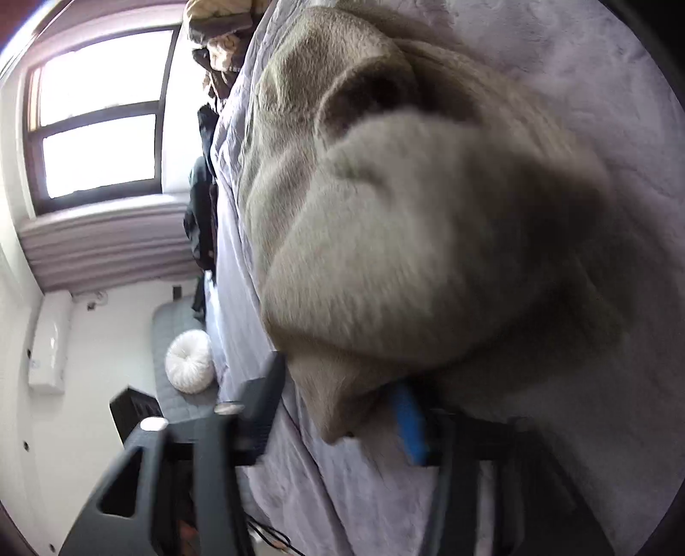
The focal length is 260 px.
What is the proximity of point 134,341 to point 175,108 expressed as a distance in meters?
1.588

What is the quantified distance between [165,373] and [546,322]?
1.658 metres

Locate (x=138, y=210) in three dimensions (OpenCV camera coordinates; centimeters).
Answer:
(-132.2, -53.7, 132.1)

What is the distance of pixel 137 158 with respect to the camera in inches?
48.08

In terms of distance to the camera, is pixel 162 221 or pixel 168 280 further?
pixel 168 280

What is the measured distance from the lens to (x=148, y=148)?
4.007 ft

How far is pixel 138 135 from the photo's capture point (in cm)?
111.1

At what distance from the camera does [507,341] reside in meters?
0.068

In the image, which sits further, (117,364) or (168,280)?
(168,280)

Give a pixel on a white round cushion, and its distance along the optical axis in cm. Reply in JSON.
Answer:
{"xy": [190, 362], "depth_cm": 118.3}

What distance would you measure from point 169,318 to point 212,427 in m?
1.773

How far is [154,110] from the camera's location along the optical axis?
1040mm

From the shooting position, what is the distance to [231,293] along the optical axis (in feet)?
1.732

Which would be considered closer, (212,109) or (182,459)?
(182,459)

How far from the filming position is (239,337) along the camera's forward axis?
49.8cm

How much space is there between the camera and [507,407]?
2.66 inches

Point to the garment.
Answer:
(407, 256)

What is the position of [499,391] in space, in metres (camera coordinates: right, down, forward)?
(0.055, 0.034, 0.070)

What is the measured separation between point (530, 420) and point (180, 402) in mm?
1523

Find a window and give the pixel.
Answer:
[99,128]
